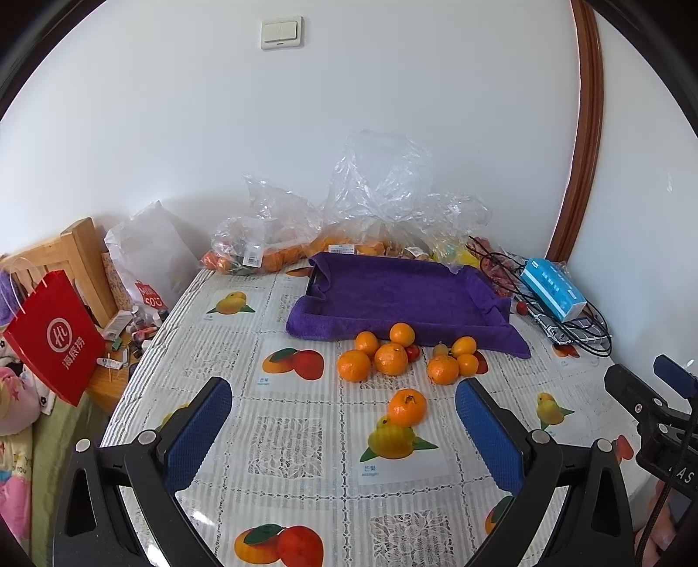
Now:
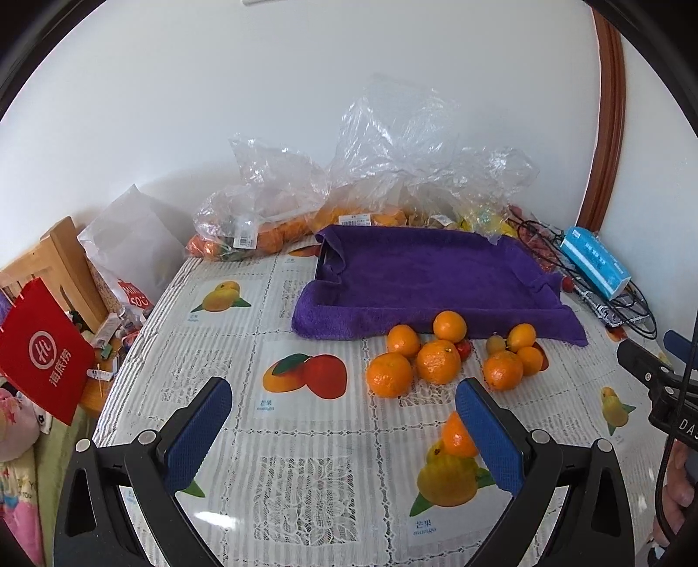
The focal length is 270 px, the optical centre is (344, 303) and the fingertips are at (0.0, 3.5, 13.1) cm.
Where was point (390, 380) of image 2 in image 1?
[353, 367]
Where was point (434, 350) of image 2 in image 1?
[387, 349]
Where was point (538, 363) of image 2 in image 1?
[475, 367]
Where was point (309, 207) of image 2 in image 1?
[304, 239]
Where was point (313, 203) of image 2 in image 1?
[307, 236]
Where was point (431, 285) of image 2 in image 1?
[397, 304]
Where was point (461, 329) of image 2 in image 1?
[410, 336]
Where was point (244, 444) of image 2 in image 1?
[246, 407]
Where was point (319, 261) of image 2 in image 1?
[310, 280]
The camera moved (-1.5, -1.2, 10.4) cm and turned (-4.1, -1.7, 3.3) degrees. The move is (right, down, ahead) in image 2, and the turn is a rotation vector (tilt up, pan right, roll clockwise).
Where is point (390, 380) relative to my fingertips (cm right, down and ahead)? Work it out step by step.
In image 1: (353, 367)
Lens distortion: small
With the camera's turn undone = (353, 367) rotated by (4.1, 1.7, -3.3) degrees = (364, 346)
Shift in y = 346 − 380 = -34 px
Pixels from centre = 346 − 303 = 43 px
Depth = (focal length × move down − pixels from centre × move ahead) ÷ shift = (270 × (-1.2) − 43 × 10.4) ÷ (-34) = (-324 − 447.2) ÷ (-34) = -771.2 ÷ (-34) = 22.7 cm
Right of the camera ≈ 4.0 cm
Down from the camera ≈ 6.7 cm
Offset = (right, down, depth) − fingertips = (4.0, 6.7, 22.7) − (0.0, 3.5, 13.1) = (4.0, 3.2, 9.6) cm
Between the fingers? no
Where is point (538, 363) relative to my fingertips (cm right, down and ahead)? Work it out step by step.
In image 1: (475, 367)
Lens distortion: too large to triangulate
Depth ≈ 23.0 cm
Right of the camera ≈ 20.9 cm
Down from the camera ≈ 6.5 cm
Offset = (right, down, depth) − fingertips = (20.9, 6.5, 23.0) − (0.0, 3.5, 13.1) = (20.9, 3.0, 9.9) cm
Between the fingers? no
